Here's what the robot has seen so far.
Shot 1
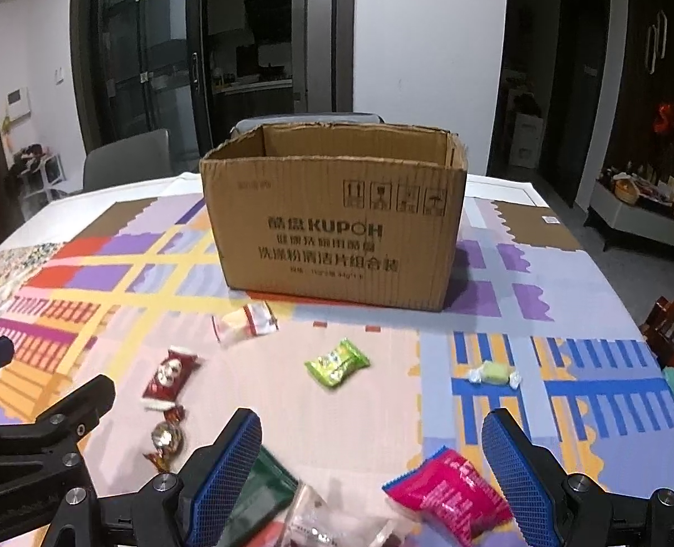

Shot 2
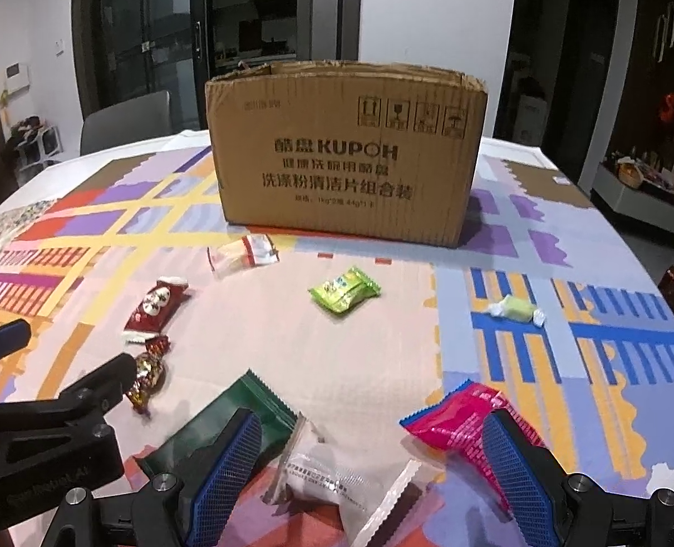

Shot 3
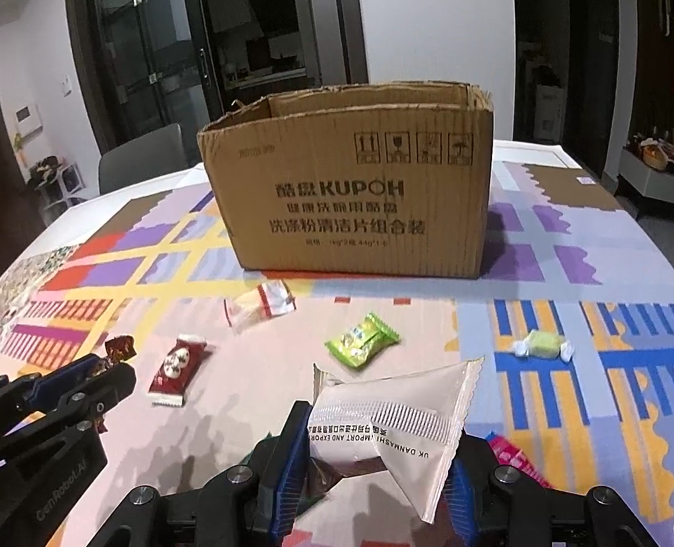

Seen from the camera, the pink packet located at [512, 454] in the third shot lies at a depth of 0.139 m.
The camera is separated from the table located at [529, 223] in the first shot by 0.497 m.
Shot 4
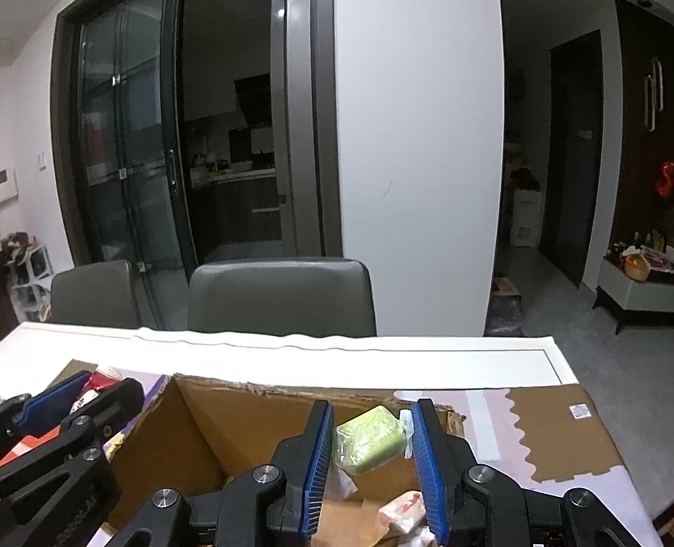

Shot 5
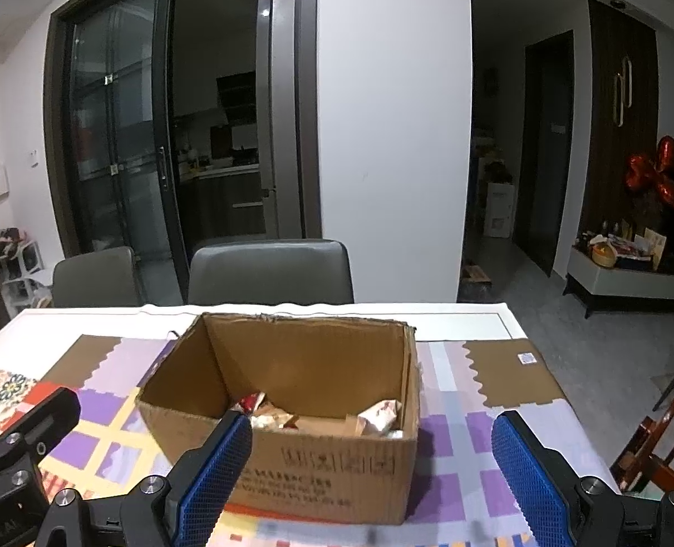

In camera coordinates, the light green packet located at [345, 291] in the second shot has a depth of 0.247 m.
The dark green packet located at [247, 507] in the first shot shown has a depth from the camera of 0.178 m.
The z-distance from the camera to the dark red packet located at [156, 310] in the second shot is 0.233 m.
